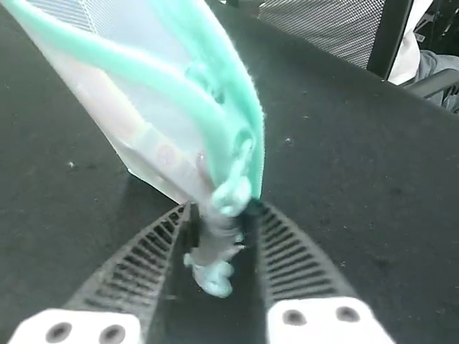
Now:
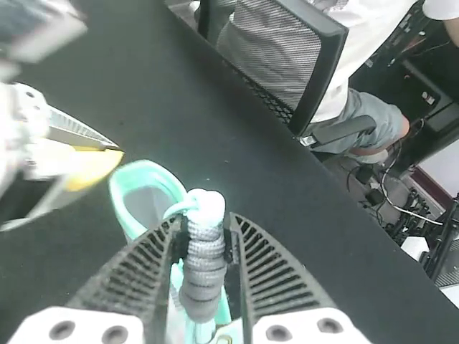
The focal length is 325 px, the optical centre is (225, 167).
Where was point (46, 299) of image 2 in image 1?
hidden
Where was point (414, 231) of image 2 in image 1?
out of view
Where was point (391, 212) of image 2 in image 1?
out of view
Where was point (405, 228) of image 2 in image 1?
out of view
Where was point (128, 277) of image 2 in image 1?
on the gripper
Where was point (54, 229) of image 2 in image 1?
[100, 230]
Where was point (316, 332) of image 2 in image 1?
on the gripper
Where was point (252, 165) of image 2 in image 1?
[356, 129]
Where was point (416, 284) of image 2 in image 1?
out of view
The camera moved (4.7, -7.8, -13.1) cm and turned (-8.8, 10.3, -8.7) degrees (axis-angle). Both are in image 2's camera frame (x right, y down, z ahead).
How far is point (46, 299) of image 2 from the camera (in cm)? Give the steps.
In image 1: hidden, so can't triangulate
Depth by eye: about 33.4 cm
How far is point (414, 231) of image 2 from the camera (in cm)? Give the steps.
In image 1: out of view, so can't triangulate
Depth by eye: about 122.2 cm
